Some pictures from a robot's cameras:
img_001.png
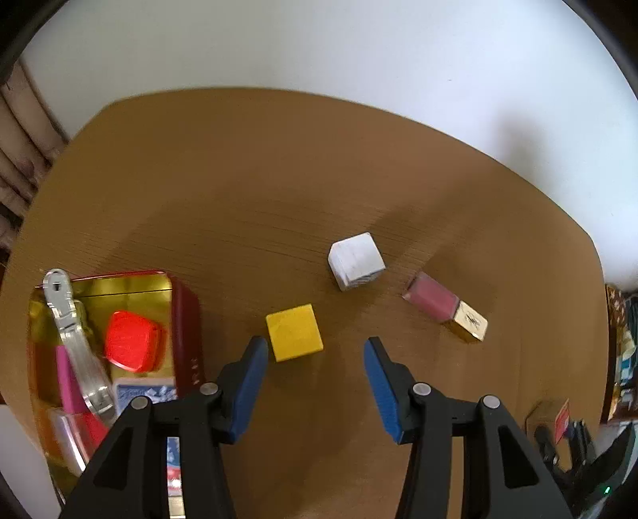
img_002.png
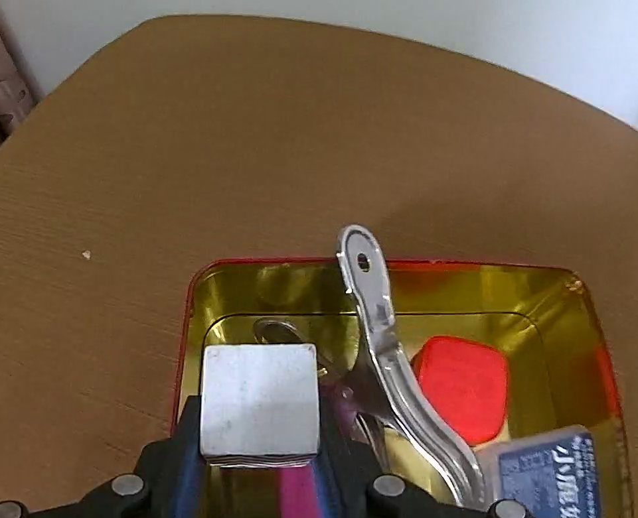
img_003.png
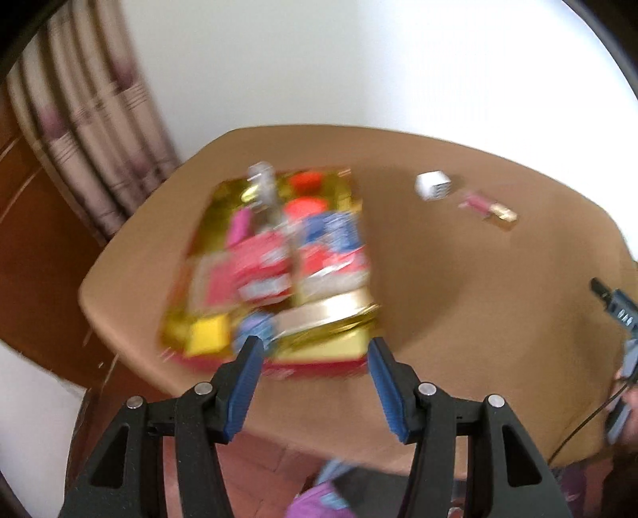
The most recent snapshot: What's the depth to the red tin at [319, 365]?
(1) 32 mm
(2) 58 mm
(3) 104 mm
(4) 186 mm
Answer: 4
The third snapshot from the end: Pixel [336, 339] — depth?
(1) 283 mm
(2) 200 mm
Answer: 2
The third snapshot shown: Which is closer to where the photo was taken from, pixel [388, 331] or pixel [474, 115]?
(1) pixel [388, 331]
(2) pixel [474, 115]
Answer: 1
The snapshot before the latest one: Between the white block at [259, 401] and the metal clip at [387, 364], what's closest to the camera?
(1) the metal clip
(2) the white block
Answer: 2
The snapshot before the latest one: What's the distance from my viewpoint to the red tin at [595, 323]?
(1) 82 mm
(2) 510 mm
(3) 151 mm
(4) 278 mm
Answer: 3
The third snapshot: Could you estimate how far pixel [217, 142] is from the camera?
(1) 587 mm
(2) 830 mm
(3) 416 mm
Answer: 1
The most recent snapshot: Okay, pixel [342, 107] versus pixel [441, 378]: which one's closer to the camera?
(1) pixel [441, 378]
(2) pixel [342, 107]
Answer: 1
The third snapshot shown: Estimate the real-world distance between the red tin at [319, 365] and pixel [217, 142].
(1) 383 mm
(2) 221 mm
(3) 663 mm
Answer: 3
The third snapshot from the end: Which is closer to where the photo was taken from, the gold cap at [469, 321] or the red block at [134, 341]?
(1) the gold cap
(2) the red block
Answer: 2
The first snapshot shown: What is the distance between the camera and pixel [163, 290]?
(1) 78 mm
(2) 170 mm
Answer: 2
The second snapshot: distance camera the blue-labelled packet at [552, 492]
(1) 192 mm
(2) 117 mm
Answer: 2
